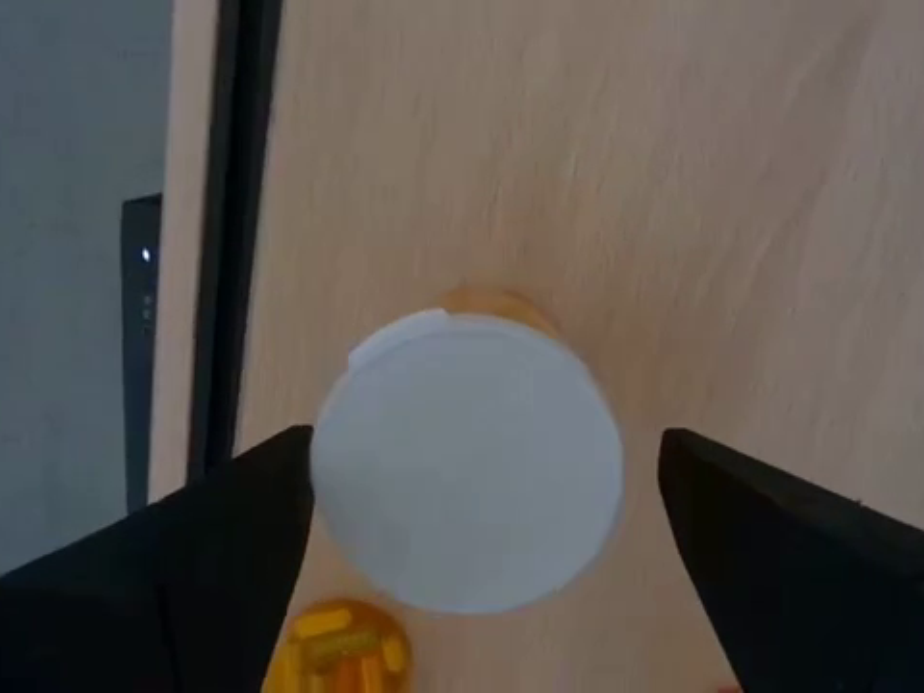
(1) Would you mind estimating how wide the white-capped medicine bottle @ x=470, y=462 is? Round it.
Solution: 4 cm
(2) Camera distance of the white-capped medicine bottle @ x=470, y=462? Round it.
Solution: 8 cm
